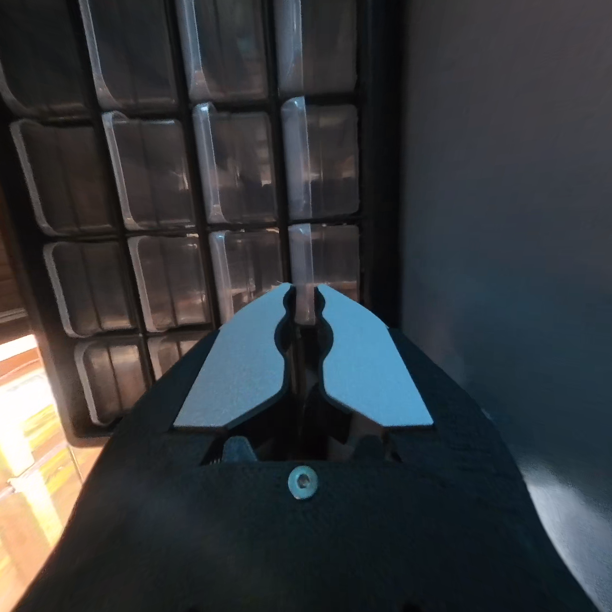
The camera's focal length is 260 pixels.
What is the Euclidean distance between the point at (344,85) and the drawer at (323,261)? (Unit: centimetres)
8.8 cm

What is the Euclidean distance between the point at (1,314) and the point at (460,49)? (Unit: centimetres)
319.2 cm

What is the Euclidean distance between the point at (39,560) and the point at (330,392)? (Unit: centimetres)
371.2 cm

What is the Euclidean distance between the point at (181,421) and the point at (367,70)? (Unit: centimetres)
15.9 cm

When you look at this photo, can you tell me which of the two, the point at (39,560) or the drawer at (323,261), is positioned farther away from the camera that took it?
The point at (39,560)

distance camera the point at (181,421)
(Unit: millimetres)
64 mm

